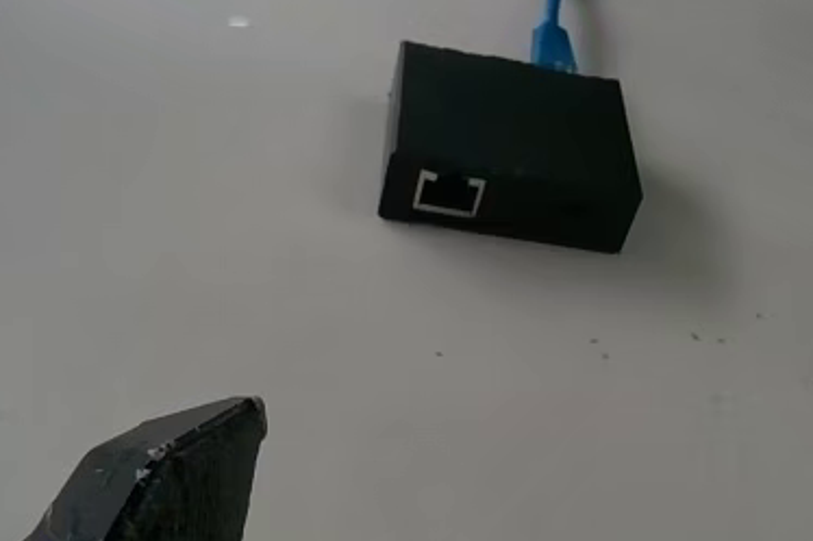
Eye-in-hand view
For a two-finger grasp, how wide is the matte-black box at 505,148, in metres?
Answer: 0.058 meters.
